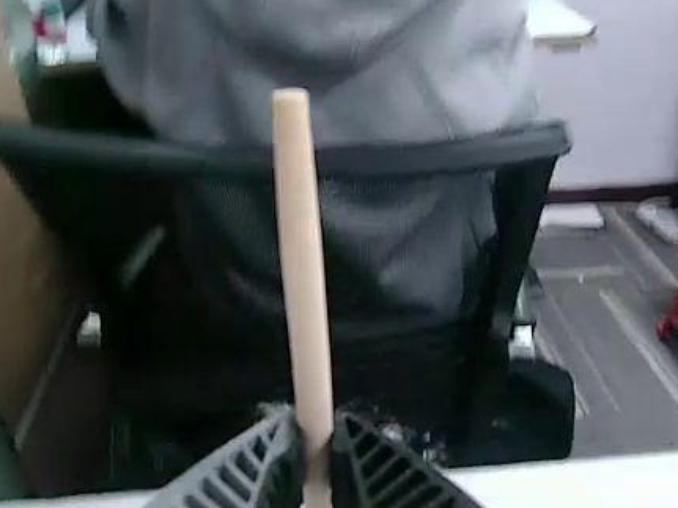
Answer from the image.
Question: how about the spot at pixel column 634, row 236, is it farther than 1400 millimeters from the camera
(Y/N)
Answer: Y

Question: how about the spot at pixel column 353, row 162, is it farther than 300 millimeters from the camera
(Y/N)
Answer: Y

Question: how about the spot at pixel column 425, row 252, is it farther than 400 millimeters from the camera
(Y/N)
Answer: Y

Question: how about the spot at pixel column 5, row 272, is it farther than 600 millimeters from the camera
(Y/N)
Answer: Y

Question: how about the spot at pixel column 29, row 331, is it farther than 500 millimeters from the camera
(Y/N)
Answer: Y

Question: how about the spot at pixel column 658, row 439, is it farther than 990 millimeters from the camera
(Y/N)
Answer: Y

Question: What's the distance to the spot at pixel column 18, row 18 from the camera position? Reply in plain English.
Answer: Looks like 1350 millimeters.

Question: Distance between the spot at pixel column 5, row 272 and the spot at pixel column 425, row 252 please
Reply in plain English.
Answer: The distance is about 709 millimeters.

